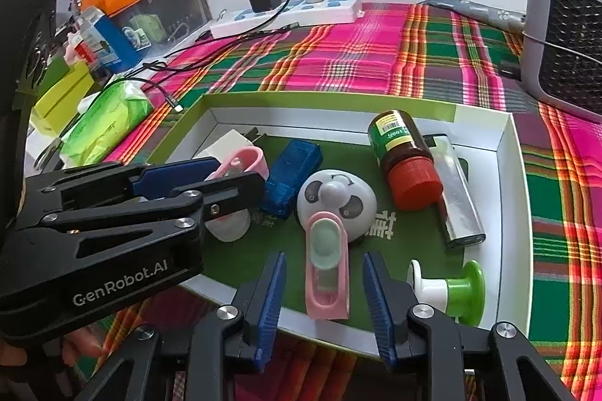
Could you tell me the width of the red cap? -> 2.6 cm
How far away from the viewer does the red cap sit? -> 13.7 cm
